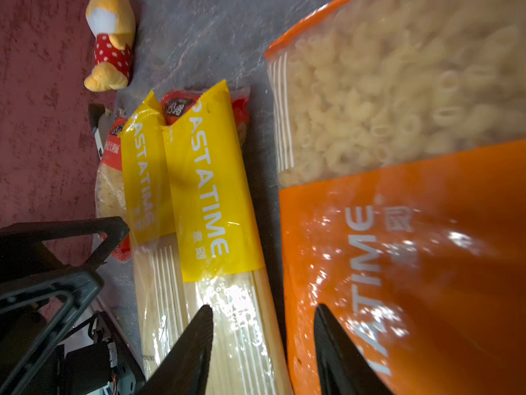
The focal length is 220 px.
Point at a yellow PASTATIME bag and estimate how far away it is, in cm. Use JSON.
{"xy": [216, 225], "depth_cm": 18.2}
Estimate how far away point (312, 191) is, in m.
0.146
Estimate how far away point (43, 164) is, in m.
0.514
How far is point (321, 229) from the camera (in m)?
0.140
